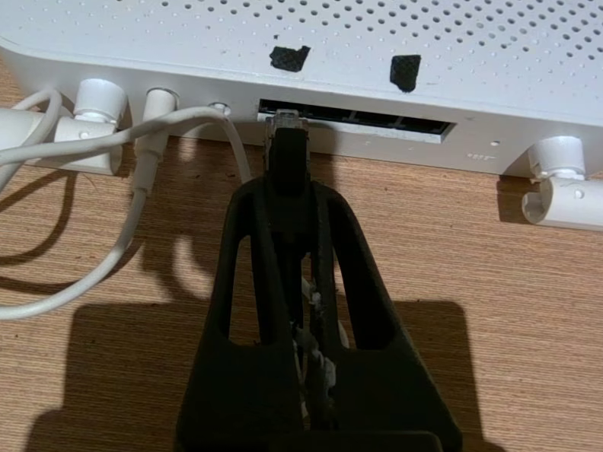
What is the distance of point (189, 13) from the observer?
126mm

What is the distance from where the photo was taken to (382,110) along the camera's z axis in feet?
0.438

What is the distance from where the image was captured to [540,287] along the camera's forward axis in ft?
0.511

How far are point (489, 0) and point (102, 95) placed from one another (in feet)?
0.356

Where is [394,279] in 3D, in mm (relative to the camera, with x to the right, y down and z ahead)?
(27, 16, 149)

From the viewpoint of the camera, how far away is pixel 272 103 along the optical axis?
13.5cm

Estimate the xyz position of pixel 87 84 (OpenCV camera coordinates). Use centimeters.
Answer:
(-5.7, -3.8, 12.5)

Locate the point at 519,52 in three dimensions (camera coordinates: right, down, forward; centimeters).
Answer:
(5.7, -4.6, 13.7)

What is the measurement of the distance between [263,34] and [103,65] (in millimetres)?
42

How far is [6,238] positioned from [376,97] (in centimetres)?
11.0

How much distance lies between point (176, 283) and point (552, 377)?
0.357ft

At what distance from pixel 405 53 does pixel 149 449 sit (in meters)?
0.121

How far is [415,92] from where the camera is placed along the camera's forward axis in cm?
12.9

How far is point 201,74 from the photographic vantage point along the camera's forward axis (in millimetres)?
123

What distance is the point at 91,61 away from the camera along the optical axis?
12.0 cm

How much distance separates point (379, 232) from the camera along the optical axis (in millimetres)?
153

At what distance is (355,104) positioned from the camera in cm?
13.1

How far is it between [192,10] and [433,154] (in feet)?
0.267
